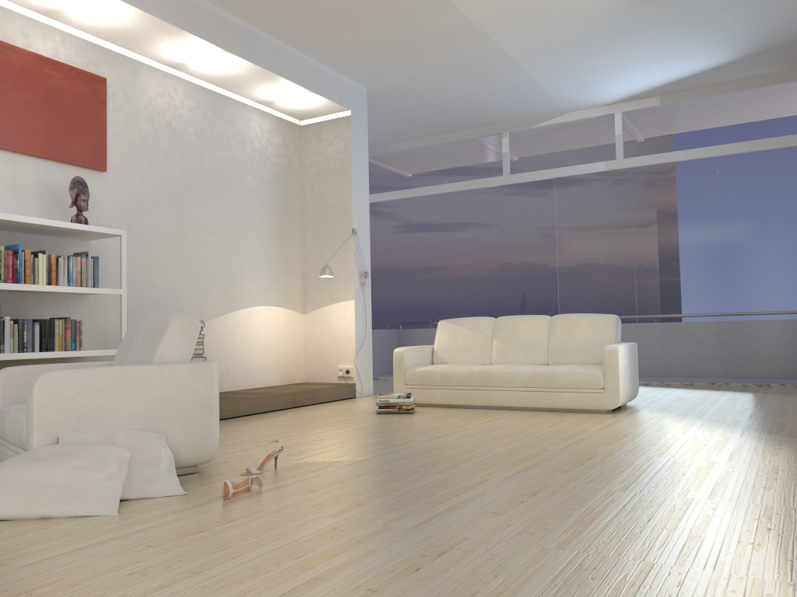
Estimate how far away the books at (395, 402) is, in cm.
617.7
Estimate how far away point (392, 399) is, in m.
6.160
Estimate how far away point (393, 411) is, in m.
6.165
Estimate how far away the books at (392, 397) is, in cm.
618.1
